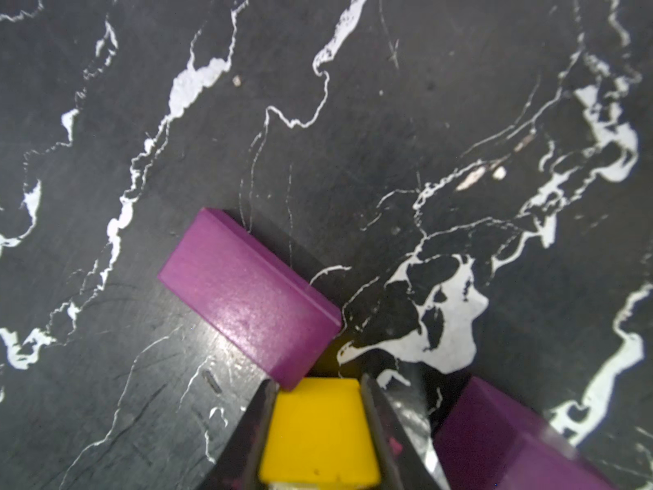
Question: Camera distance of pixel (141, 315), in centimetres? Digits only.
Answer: 10.8

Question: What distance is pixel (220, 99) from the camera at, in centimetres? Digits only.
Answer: 10.0

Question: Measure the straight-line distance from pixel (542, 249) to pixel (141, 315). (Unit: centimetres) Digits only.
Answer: 15.0

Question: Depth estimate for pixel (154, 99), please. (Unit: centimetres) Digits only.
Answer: 10.2

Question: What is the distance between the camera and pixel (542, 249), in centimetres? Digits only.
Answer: 9.6

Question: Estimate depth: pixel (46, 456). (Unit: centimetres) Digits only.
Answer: 11.5

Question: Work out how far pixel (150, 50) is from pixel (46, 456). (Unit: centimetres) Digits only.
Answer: 16.3

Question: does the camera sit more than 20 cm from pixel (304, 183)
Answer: no

